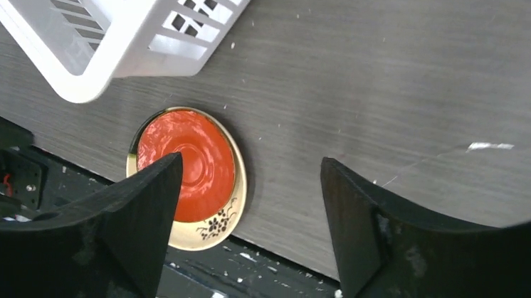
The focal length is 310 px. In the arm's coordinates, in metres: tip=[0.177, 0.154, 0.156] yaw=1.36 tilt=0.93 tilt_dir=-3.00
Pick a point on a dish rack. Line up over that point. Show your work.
Dish rack: at (121, 16)
Spot straight below the gripper: (317, 143)
Gap right in the image: about -0.078 m
Gap up in the image: about 0.079 m
Image right, in the arm's axes = (cos(yaw), sin(yaw)) = (cos(1.36), sin(1.36)) = (0.209, 0.978)
Image up, in the arm's axes = (-sin(yaw), cos(yaw)) = (-0.978, 0.209)
Move = gap right * image right + gap up * image up = -0.078 * (0.209, 0.978) + 0.079 * (-0.978, 0.209) = (-0.094, -0.060) m
Target = tip + move = (0.177, 0.154) + (-0.094, -0.060) = (0.083, 0.094) m
Distance to move = sqrt((-0.094)^2 + (-0.060)^2) = 0.112 m
Lined up before moving (within 0.02 m)? 0.112 >= 0.02, so no
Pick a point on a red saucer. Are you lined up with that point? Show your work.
Red saucer: at (181, 131)
Spot straight below the gripper: (317, 143)
Gap right in the image: about -0.135 m
Gap up in the image: about 0.009 m
Image right, in the arm's axes = (cos(yaw), sin(yaw)) = (cos(1.36), sin(1.36)) = (0.209, 0.978)
Image up, in the arm's axes = (-sin(yaw), cos(yaw)) = (-0.978, 0.209)
Move = gap right * image right + gap up * image up = -0.135 * (0.209, 0.978) + 0.009 * (-0.978, 0.209) = (-0.037, -0.130) m
Target = tip + move = (0.177, 0.154) + (-0.037, -0.130) = (0.140, 0.024) m
Distance to move = sqrt((-0.037)^2 + (-0.130)^2) = 0.135 m
Lined up (within 0.02 m)? 0.135 >= 0.02, so no
